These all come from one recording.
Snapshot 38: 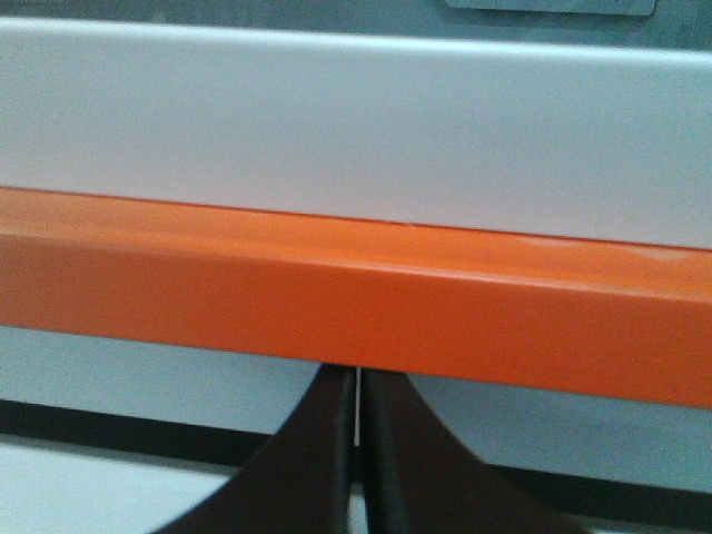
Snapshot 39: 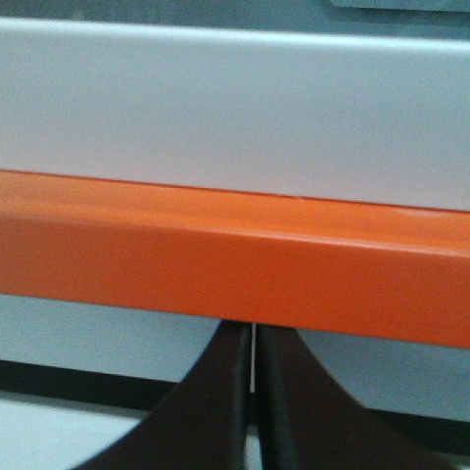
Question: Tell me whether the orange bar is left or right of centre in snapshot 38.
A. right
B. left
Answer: A.

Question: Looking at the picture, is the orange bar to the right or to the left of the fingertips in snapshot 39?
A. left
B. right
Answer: B.

